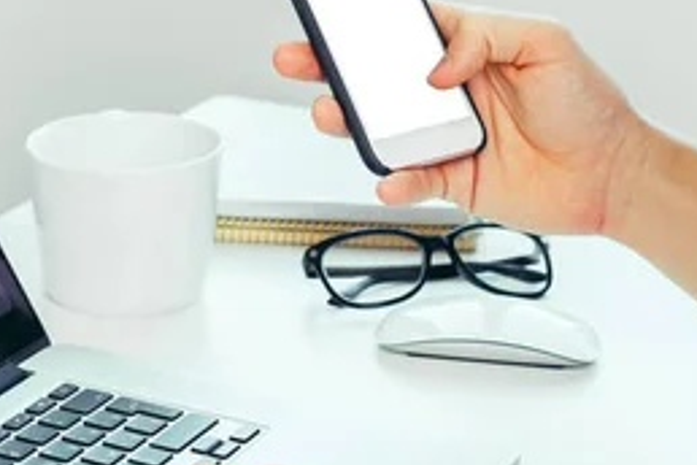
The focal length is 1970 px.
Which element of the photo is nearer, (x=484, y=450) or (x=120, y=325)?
(x=484, y=450)

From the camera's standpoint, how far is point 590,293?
1093mm

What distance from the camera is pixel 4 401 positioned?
88 centimetres

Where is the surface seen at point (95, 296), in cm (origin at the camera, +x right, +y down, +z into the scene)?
(-13, 3, 102)

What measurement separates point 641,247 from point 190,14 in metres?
0.73

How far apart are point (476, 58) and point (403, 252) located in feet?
0.52

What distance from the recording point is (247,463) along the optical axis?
0.83 metres

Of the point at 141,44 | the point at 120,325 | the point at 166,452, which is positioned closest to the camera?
the point at 166,452

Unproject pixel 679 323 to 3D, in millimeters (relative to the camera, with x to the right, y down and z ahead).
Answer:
(174, 48, 1053)

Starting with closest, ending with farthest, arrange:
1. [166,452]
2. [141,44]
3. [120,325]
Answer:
[166,452]
[120,325]
[141,44]

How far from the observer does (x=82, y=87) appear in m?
1.73

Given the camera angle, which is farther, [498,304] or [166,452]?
[498,304]

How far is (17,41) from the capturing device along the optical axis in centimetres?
172

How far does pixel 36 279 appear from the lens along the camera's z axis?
3.54 ft

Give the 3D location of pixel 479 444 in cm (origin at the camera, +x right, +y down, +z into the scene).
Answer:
(6, 9, 87)

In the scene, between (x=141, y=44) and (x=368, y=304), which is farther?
(x=141, y=44)

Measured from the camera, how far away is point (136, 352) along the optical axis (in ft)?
3.24

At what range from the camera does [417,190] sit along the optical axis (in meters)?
1.04

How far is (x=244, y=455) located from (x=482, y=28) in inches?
11.9

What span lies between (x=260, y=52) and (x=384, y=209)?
0.57 m

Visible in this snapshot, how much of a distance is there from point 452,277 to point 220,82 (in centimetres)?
64

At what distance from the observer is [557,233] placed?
107cm

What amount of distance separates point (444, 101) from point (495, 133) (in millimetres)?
46
